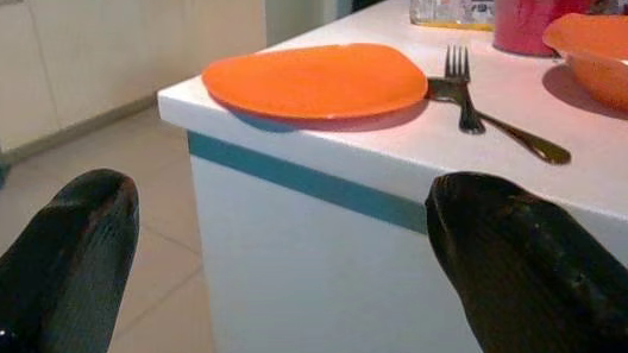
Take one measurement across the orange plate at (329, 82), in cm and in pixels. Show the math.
True size ≈ 21.9 cm
Edge pixels: (209, 89), (425, 77)
Size in pixels = √((425 − 209)² + (89 − 77)²) = 216 px
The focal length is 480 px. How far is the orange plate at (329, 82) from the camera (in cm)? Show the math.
Depth = focal length × true size / size in pixels = 480 × 21.9 / 216 = 48.7 cm
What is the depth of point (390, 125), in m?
0.416
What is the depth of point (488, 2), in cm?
67.0
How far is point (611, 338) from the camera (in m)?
0.056
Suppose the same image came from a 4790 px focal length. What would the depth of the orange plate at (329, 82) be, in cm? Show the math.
Depth = focal length × true size / size in pixels = 4790 × 21.9 / 216 = 485.7 cm
